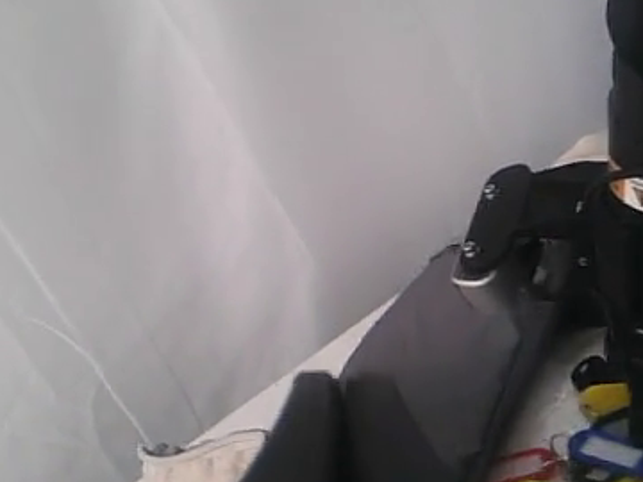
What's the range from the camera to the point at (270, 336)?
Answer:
0.830 metres
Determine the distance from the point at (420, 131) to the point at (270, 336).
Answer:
0.247 metres
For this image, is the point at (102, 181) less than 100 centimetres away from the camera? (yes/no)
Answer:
yes
